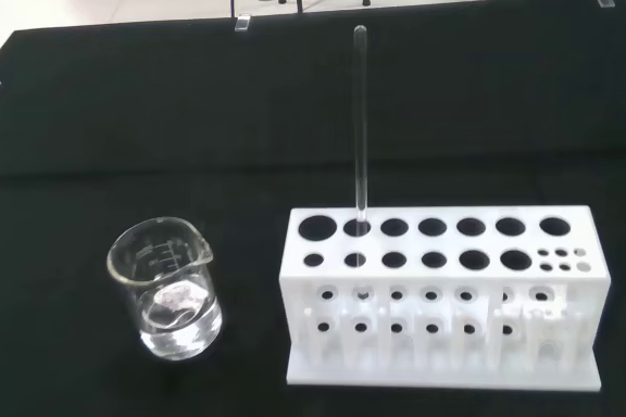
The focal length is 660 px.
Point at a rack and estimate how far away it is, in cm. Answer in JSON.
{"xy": [447, 293], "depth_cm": 48.2}
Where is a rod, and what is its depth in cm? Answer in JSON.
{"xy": [360, 121], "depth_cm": 46.7}
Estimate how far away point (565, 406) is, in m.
0.48
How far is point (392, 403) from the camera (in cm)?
48.9
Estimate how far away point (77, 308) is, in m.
0.58
